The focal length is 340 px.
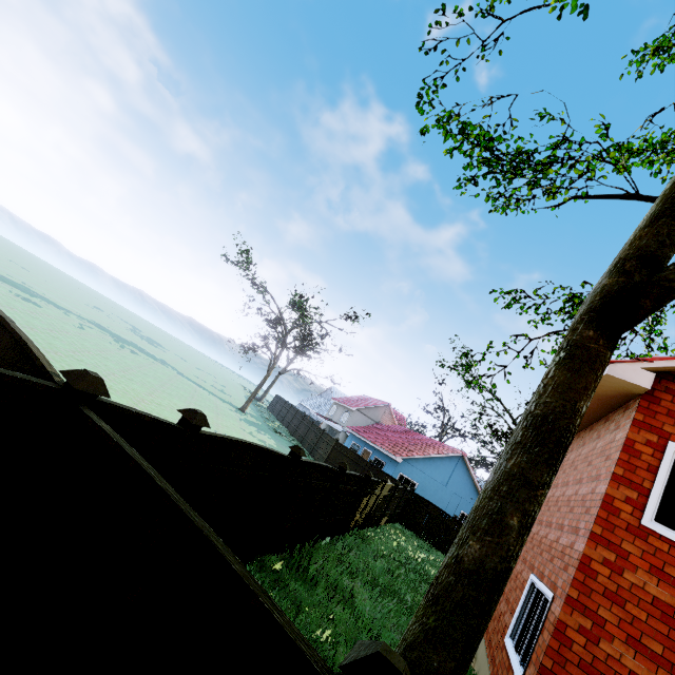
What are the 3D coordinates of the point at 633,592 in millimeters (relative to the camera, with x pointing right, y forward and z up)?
(4246, 4844, -3656)

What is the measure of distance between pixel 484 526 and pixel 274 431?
28.1m

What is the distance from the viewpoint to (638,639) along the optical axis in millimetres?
4641

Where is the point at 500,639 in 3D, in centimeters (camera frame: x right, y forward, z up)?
(349, 724, -648)

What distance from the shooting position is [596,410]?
23.9 ft

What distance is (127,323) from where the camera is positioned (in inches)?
1929

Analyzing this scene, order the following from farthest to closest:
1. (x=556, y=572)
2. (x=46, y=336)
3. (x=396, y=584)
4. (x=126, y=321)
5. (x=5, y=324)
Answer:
(x=126, y=321) → (x=46, y=336) → (x=396, y=584) → (x=556, y=572) → (x=5, y=324)

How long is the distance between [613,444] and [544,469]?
3509 millimetres

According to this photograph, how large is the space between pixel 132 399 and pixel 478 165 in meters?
14.1

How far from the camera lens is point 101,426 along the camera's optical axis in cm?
259

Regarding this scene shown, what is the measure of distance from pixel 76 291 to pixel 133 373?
41737mm

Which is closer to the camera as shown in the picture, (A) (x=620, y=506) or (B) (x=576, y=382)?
(B) (x=576, y=382)

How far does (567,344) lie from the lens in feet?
13.7

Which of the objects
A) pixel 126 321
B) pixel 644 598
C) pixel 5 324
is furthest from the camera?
pixel 126 321

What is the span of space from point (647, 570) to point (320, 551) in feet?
25.2

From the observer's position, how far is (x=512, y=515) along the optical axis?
3693 millimetres

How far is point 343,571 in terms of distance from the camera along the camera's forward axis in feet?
29.8

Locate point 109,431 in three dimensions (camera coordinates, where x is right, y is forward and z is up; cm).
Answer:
(-174, 257, -72)

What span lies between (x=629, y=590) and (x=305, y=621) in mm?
5045

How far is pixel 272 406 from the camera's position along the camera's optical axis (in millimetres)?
49031

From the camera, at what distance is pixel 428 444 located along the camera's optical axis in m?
29.8

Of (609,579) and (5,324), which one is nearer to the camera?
(5,324)

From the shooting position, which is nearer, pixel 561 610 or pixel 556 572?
pixel 561 610
